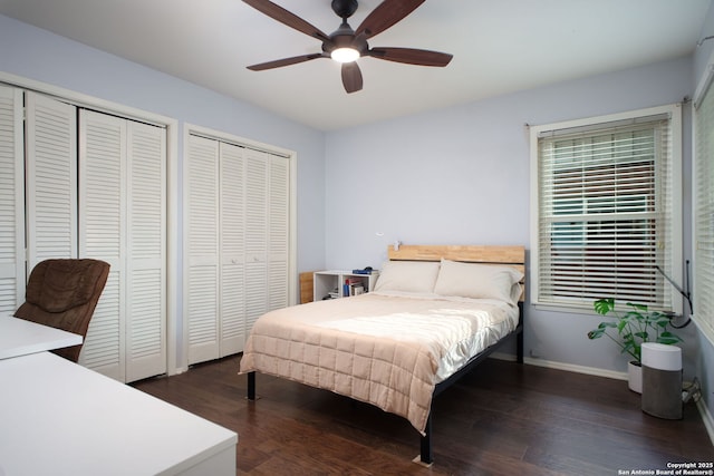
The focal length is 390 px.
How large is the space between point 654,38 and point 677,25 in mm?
178

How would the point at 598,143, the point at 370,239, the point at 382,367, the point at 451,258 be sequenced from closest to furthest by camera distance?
the point at 382,367, the point at 598,143, the point at 451,258, the point at 370,239

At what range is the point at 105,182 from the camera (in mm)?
3088

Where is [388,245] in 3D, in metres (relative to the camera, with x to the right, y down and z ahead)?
(0.38, 0.09, 4.69)

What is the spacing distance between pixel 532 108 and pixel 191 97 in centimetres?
327

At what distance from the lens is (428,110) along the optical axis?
4.41 meters

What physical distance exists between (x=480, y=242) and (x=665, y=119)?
1820mm

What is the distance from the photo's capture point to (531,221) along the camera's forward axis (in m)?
3.77

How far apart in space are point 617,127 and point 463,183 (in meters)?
1.42

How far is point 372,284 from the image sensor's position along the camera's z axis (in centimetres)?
454

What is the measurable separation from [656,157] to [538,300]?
5.08 feet

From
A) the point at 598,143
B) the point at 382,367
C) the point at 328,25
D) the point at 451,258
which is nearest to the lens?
the point at 382,367

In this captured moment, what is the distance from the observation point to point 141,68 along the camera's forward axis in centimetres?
329

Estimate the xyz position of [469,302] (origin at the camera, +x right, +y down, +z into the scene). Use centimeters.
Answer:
(98, 57, 343)

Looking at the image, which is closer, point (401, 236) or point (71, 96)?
point (71, 96)

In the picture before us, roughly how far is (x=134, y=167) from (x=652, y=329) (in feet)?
14.8

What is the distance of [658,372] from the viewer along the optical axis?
2.60m

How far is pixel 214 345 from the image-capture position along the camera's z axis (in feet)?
12.7

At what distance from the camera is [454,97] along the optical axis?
400 cm

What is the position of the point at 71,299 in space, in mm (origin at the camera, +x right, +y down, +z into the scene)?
(-1341, 289, 1840)

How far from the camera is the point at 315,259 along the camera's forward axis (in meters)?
5.12

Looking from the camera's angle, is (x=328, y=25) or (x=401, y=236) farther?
(x=401, y=236)

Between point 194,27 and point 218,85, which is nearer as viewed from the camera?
point 194,27
